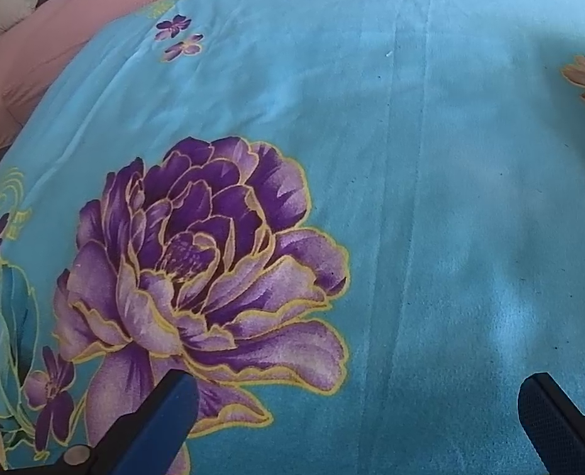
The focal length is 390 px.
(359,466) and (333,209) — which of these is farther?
(333,209)

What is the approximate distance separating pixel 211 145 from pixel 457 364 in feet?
0.589

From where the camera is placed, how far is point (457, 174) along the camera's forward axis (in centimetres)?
17.2

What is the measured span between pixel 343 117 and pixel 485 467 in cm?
18.7

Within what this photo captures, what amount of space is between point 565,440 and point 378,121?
179 millimetres

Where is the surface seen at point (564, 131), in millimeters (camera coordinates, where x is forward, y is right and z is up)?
(170, 148, 63)

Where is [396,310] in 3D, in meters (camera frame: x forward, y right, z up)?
(0.148, 0.041, -0.029)

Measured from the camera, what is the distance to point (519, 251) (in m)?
0.144

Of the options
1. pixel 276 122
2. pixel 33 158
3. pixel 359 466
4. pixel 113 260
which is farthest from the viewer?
pixel 33 158

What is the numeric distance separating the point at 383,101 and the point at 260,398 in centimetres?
17.1

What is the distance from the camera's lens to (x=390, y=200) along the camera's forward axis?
0.568 feet

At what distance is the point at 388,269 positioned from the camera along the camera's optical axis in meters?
0.157

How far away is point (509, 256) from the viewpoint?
0.145 metres

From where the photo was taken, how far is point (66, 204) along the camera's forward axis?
236 mm

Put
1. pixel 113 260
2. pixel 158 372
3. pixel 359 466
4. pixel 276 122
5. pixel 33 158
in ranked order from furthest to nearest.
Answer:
pixel 33 158, pixel 276 122, pixel 113 260, pixel 158 372, pixel 359 466

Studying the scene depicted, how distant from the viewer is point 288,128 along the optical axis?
21.6 cm

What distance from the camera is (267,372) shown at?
0.149 metres

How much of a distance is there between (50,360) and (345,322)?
0.168 metres

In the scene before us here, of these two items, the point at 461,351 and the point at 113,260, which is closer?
the point at 461,351

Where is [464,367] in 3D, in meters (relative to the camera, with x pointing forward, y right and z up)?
(0.129, 0.064, -0.049)

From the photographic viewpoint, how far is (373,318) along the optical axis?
149mm

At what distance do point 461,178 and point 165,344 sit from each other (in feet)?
0.522

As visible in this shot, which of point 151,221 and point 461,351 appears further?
point 151,221
